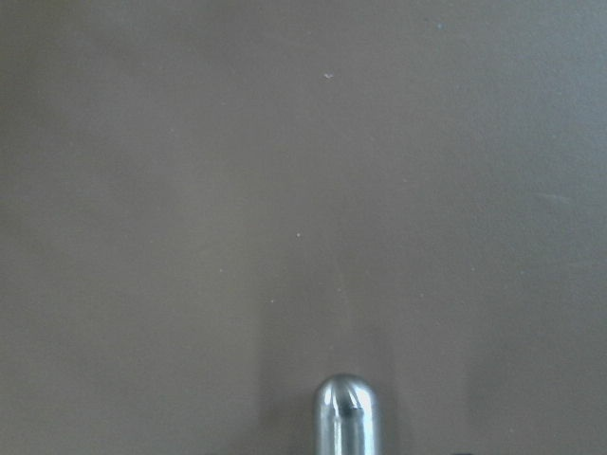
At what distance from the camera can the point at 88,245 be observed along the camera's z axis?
0.178 m

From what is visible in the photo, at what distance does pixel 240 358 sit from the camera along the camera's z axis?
17.2 cm

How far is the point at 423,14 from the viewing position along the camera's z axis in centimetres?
18.5

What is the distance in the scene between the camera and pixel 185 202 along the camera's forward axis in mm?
179

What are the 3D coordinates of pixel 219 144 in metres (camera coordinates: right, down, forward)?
(-0.035, -0.035, 0.181)

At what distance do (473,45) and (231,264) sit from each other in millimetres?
135

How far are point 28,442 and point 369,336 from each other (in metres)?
0.139

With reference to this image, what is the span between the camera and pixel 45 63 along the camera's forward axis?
0.187m

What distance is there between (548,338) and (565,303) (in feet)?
0.050

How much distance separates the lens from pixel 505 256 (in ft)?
0.569

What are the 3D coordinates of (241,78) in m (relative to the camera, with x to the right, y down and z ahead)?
(-0.026, -0.063, 0.184)

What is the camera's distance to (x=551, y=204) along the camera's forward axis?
0.575ft

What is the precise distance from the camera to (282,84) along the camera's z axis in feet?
0.602

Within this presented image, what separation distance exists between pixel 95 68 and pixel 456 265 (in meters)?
0.170

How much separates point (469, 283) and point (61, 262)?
0.534ft

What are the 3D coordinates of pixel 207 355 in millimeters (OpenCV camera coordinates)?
(-38, 49, 172)

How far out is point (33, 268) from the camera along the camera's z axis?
178 millimetres

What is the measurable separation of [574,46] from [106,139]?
198mm
